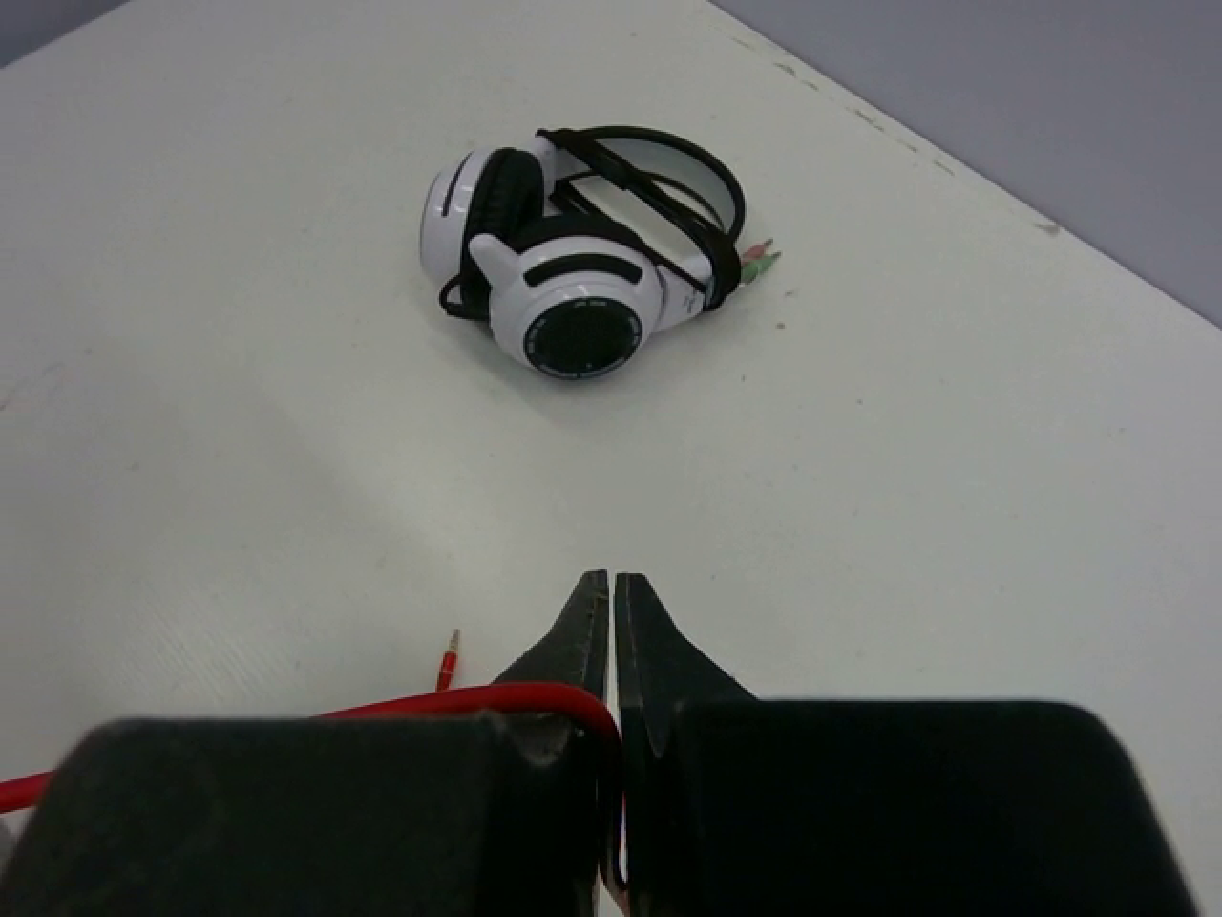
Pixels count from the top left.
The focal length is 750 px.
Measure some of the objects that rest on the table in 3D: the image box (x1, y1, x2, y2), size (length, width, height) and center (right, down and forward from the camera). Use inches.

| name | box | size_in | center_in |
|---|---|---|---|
| white headphones | [420, 126, 745, 378] | [7.9, 6.0, 3.9] | [0.0, -5.3, 17.6] |

